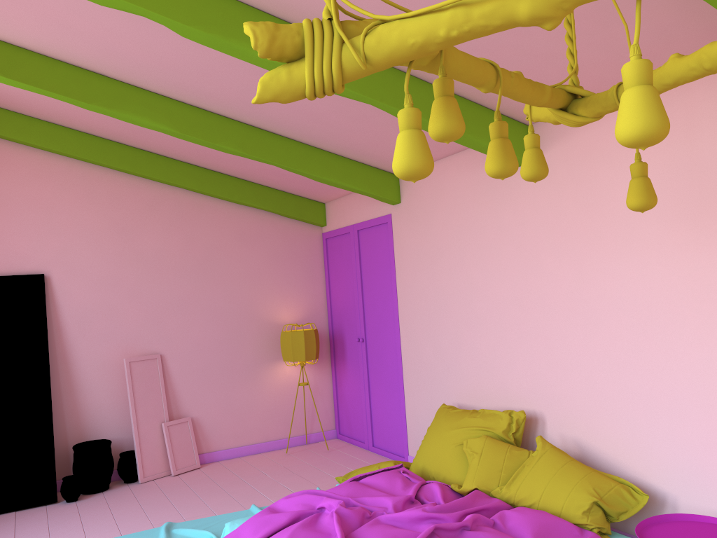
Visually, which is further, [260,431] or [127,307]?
[260,431]

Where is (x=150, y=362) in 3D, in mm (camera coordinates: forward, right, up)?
(6699, -2240, -931)

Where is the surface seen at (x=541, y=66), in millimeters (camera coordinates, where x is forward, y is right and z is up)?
(3764, 1110, 1272)

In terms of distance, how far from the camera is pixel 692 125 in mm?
3495

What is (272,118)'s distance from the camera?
526cm

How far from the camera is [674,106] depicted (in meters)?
3.59

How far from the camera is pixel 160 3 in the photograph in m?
3.37

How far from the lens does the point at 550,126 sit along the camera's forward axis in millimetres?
4427

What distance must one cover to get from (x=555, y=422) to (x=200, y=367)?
4081mm

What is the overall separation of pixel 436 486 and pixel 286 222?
4201 millimetres

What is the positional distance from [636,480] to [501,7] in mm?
3536

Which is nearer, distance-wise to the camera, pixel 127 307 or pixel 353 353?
pixel 127 307

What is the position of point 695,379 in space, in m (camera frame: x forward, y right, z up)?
(3.55, 1.93, -0.59)

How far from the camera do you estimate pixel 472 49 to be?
3702 millimetres

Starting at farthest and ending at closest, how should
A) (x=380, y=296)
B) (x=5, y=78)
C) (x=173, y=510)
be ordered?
(x=380, y=296), (x=173, y=510), (x=5, y=78)

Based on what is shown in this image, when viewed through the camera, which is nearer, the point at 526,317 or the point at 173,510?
the point at 526,317

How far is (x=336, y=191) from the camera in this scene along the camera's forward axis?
7.14 meters

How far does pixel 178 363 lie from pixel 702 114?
5549 mm

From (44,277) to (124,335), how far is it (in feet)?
3.26

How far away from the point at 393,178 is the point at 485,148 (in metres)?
1.80

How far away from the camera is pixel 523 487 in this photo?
4.01 meters

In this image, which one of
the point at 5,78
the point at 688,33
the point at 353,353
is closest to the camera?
the point at 688,33

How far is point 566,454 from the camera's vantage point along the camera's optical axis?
4.12 metres
